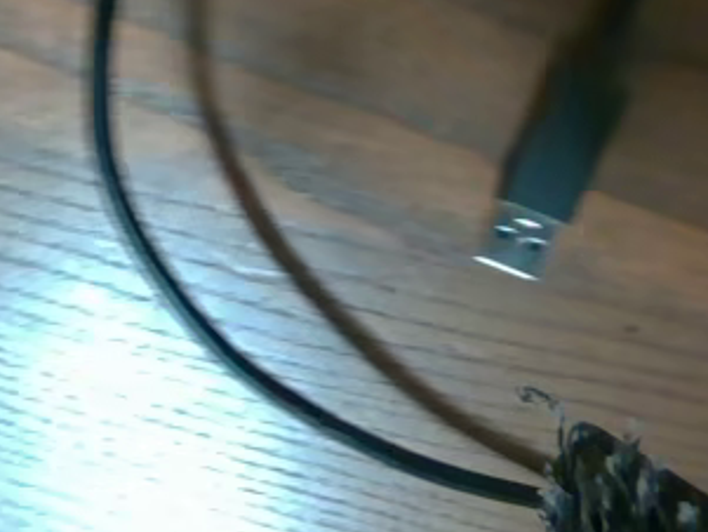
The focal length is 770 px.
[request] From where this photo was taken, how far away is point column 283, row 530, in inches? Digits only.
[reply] 7.1
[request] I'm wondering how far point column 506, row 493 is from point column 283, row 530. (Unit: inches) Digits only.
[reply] 2.0
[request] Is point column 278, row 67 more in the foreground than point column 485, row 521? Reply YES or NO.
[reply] YES
